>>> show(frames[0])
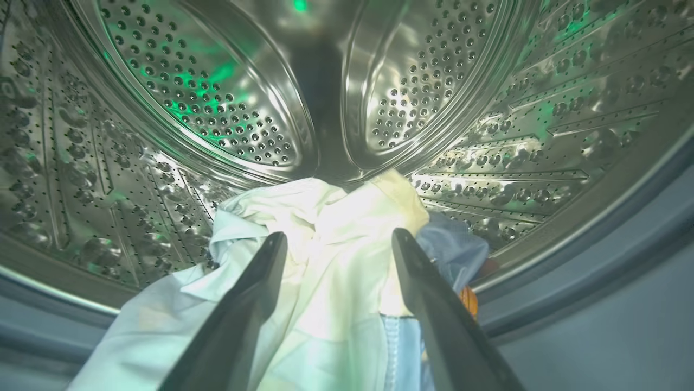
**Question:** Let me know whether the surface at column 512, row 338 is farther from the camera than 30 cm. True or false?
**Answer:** False

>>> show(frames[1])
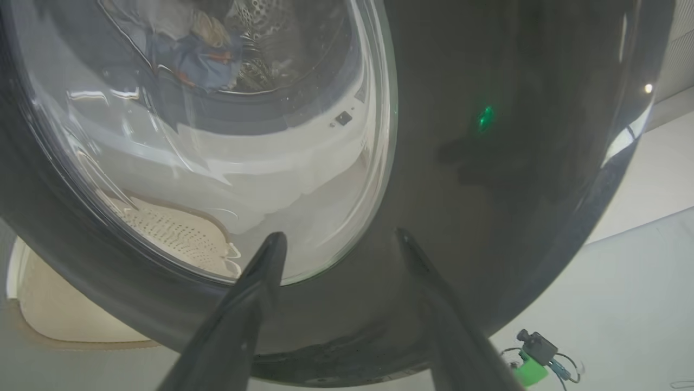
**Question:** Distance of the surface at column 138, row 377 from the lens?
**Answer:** 41.2 cm

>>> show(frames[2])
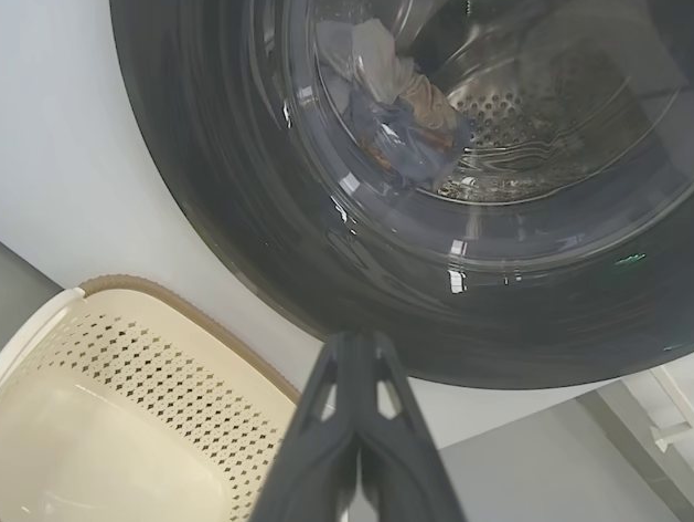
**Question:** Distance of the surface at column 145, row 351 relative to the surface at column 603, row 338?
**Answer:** 39.2 cm

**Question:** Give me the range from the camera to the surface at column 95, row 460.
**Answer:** 50.3 cm

